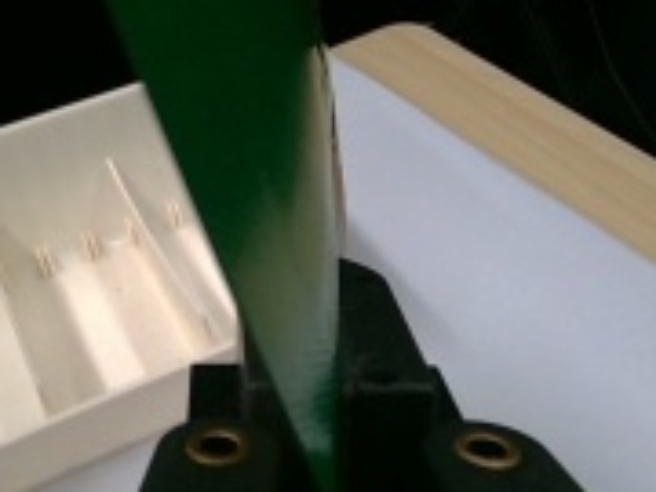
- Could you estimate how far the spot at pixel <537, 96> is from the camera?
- 22.8 in.
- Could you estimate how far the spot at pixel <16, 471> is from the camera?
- 12.1 in.
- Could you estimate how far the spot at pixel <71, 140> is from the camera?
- 15.0 in.
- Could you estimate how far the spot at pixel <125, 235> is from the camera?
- 17.1 in.
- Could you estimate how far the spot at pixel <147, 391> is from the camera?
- 12.4 in.
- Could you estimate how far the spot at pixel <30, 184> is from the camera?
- 15.1 in.
